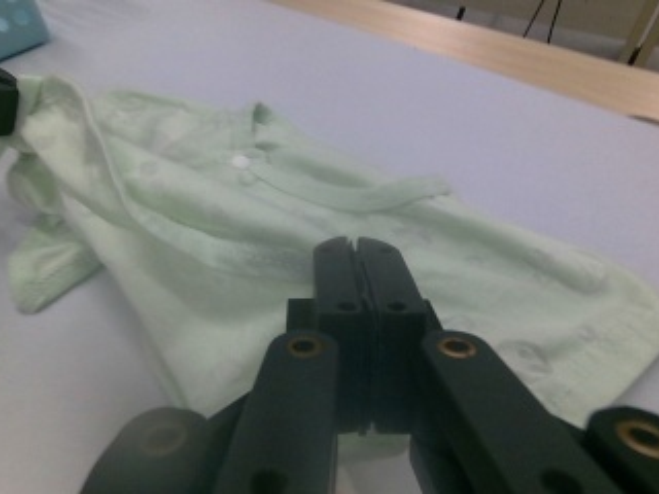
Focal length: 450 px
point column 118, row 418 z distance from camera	5.8 in
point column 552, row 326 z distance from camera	6.7 in
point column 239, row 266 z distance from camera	6.4 in
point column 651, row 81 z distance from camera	12.5 in
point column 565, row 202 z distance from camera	8.3 in
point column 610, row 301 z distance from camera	6.9 in
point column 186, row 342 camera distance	5.9 in
